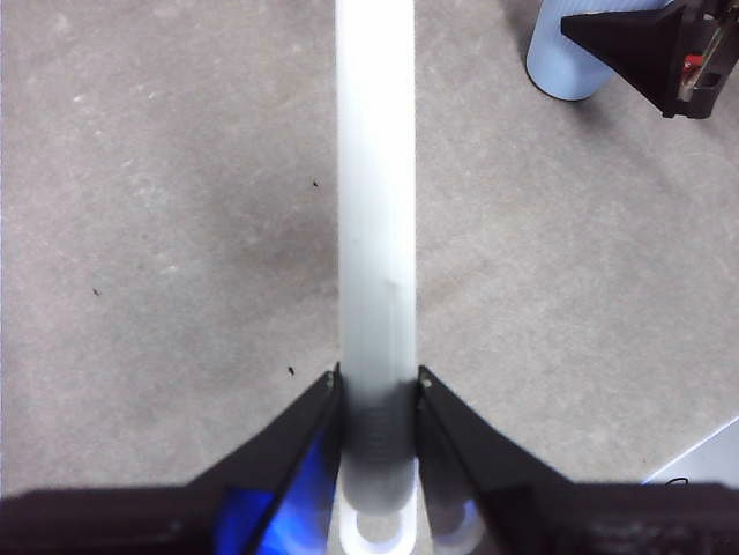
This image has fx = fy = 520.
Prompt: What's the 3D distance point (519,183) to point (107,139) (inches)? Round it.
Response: 11 inches.

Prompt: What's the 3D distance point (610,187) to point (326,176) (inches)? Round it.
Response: 8 inches.

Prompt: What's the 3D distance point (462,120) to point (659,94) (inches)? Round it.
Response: 5 inches.

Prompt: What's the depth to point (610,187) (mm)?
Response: 359 millimeters.

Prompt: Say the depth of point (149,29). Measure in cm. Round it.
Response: 37 centimeters.

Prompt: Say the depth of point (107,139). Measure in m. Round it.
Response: 0.34 meters.

